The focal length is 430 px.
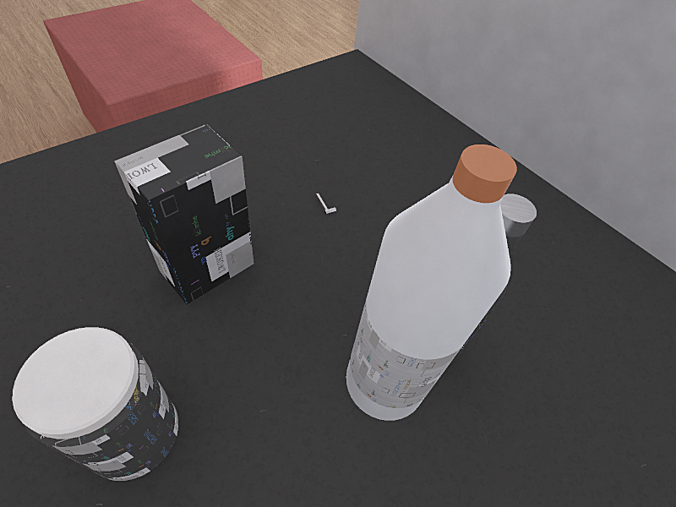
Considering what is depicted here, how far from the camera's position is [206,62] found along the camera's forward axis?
1.43m

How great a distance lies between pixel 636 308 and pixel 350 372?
405 mm

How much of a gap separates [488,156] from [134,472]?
1.271ft

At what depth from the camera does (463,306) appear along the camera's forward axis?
26.5 cm

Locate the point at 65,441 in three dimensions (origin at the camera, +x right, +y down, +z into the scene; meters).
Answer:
(-0.185, 0.128, 0.292)

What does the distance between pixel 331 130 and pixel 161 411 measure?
1.729 feet

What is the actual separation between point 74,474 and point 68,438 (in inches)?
5.53

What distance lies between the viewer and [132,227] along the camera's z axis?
572mm

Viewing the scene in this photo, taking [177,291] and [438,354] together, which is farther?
[177,291]

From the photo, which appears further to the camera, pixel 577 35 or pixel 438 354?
pixel 577 35

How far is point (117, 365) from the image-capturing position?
30.9cm

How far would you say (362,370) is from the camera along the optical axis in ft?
1.30

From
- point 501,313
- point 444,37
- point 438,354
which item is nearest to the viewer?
point 438,354

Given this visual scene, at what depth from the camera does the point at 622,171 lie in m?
0.61

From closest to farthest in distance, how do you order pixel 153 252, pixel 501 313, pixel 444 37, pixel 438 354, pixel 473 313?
1. pixel 473 313
2. pixel 438 354
3. pixel 153 252
4. pixel 501 313
5. pixel 444 37

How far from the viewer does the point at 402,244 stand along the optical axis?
27.2cm

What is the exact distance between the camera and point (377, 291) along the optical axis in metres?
0.31

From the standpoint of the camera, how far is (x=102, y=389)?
298 mm

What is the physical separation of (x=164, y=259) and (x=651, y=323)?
23.85 inches

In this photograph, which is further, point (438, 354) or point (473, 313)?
point (438, 354)

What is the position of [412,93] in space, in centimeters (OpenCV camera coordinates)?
(14.5, -31.1, 83.3)

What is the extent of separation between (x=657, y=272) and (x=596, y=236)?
0.302 feet

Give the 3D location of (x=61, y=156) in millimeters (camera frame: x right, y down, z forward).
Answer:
(-413, -144, 641)
